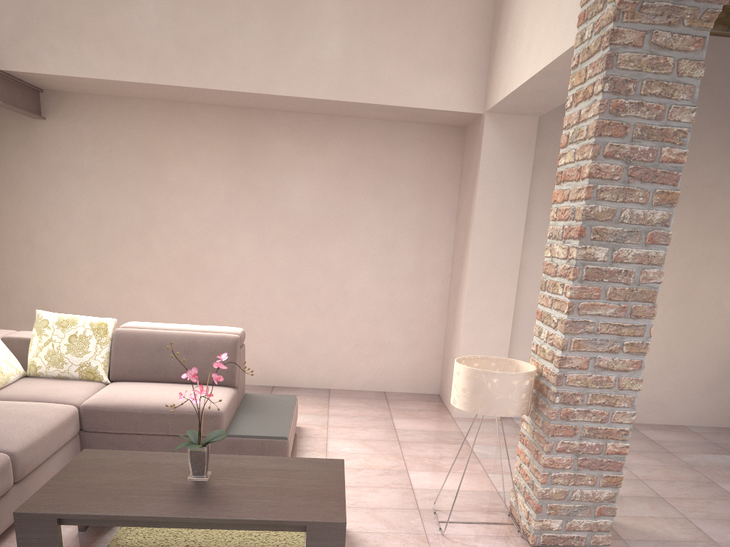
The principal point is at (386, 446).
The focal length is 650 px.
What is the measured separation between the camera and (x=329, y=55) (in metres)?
4.42

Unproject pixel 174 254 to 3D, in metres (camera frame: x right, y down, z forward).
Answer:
(-1.78, -1.60, 5.40)

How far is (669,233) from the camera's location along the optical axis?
8.82 feet

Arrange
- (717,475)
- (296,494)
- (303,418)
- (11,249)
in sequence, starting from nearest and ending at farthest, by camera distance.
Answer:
(296,494) < (717,475) < (303,418) < (11,249)

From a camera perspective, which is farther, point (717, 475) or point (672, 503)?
point (717, 475)

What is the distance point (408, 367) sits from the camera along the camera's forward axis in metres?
5.86

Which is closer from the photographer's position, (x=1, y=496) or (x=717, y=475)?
(x=1, y=496)

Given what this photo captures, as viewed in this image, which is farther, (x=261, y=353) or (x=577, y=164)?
(x=261, y=353)

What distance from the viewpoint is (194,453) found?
2.68 m

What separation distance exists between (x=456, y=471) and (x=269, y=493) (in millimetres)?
1683

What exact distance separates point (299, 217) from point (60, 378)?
241 cm

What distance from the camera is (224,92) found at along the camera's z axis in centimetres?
454

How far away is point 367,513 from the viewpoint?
132 inches

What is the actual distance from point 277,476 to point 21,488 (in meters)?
1.18

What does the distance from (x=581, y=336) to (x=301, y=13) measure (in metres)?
3.19

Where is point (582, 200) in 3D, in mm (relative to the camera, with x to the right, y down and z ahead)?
(806, -1011, 2657)

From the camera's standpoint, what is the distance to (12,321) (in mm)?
5478

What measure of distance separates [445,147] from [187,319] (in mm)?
2597

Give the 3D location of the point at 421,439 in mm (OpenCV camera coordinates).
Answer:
(249, -50, 4634)

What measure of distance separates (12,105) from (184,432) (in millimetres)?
2847

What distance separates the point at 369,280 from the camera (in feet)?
18.3

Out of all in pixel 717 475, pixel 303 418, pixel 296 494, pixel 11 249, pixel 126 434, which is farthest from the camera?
pixel 11 249

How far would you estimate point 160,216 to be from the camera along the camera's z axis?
17.4 ft
